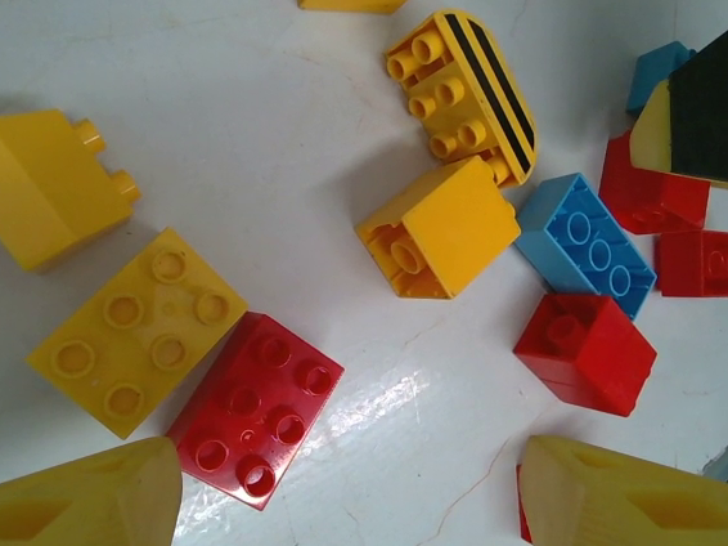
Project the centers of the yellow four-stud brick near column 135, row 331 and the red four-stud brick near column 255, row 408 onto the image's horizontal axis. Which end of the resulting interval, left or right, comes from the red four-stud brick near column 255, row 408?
Right
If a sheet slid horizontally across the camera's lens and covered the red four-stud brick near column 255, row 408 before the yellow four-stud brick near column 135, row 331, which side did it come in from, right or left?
Right
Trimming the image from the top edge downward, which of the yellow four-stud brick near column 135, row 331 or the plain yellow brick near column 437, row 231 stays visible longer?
The yellow four-stud brick
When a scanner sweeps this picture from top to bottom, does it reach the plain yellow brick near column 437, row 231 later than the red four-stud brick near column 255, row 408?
No
